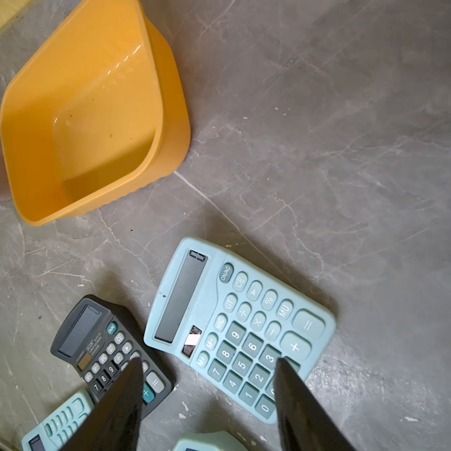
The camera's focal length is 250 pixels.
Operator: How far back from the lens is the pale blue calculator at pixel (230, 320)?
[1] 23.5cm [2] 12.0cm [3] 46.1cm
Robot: 1
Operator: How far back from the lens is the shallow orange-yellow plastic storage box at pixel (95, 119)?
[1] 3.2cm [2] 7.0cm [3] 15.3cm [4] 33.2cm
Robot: 4
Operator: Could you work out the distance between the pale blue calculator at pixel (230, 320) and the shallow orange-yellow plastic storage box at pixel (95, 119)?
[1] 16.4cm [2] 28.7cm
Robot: 2
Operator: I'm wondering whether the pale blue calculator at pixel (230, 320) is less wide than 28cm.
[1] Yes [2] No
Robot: 1
